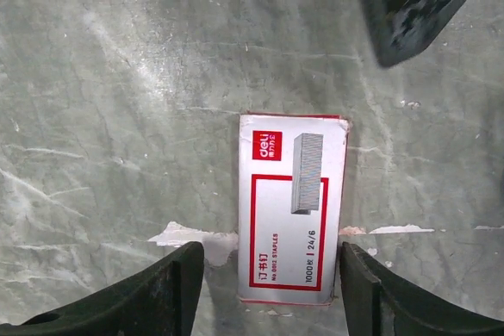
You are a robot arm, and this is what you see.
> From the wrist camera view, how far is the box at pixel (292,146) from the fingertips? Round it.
4 cm
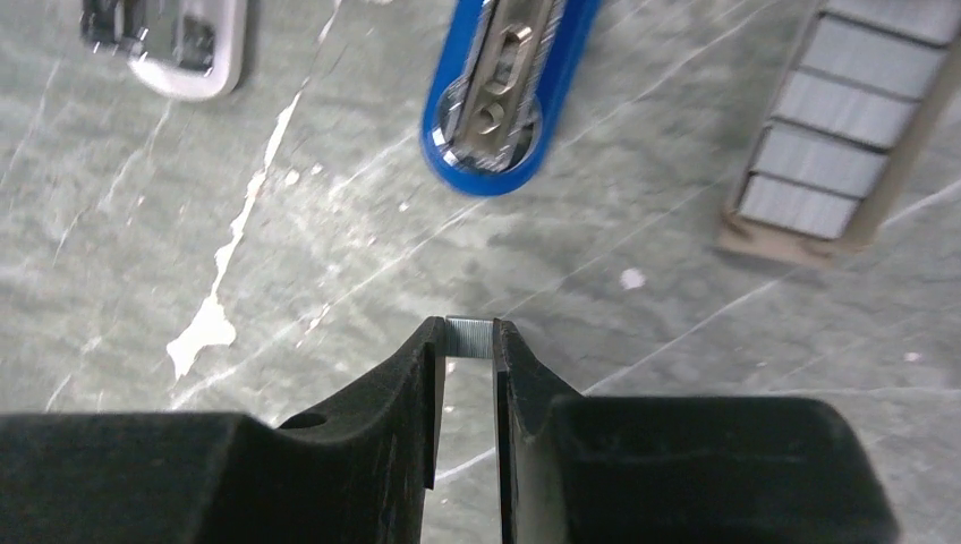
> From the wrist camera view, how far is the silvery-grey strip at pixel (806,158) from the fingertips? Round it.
11 cm
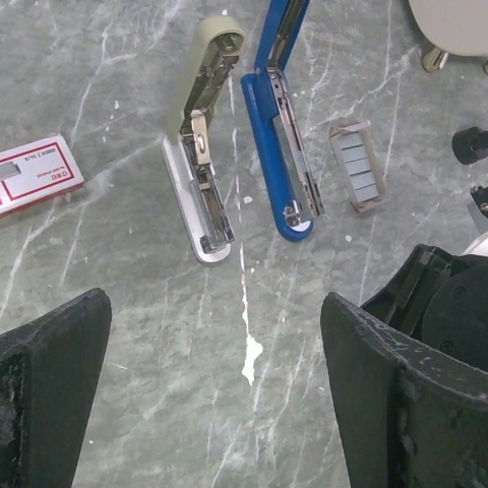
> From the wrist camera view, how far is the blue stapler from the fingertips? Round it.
24 cm
